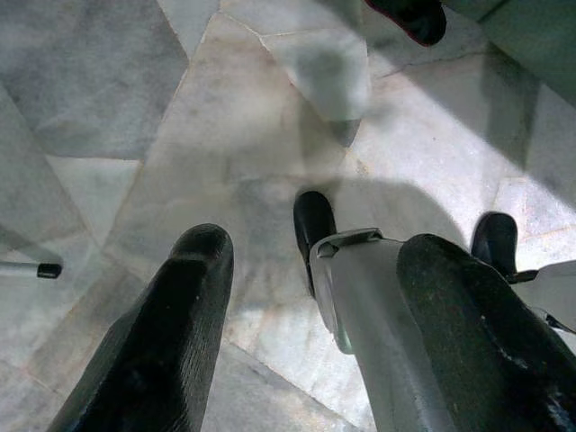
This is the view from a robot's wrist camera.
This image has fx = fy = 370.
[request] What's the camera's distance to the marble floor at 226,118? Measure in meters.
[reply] 0.635 meters
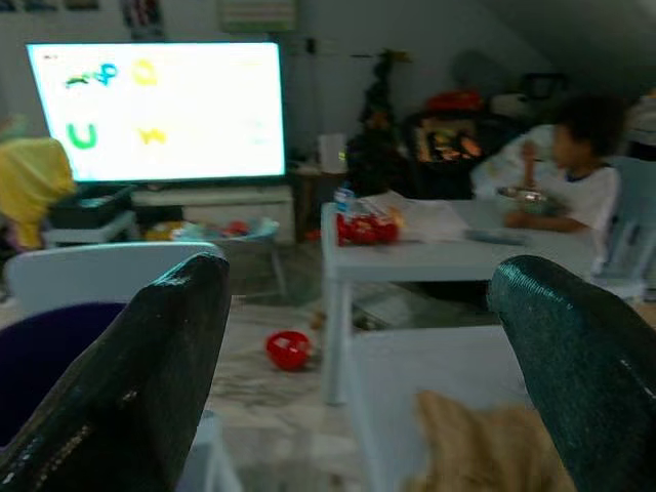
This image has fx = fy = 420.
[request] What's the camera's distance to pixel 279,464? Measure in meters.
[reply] 1.011 meters
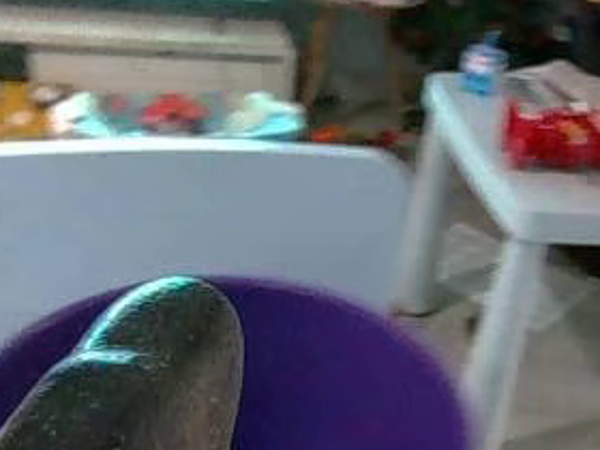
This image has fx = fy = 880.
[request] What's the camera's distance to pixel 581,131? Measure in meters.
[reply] 1.068 meters
